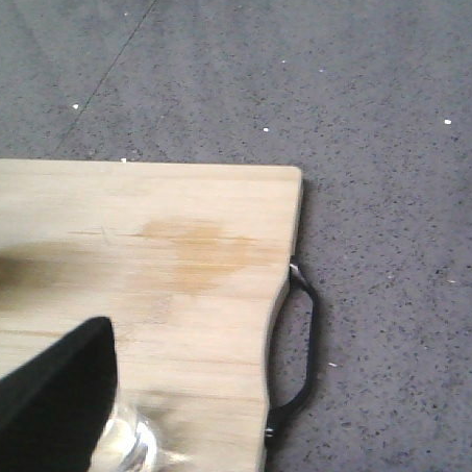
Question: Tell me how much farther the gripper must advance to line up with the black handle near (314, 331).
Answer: 151 millimetres

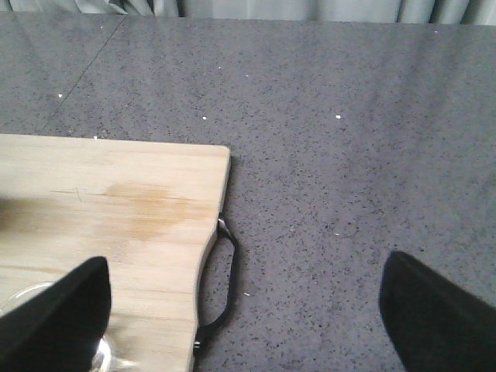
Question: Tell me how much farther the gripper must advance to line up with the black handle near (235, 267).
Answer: 155 millimetres

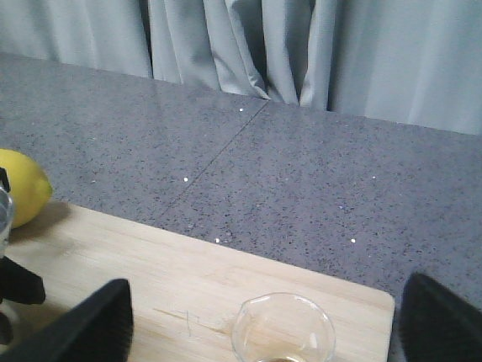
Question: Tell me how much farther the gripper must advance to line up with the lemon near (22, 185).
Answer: 197 millimetres

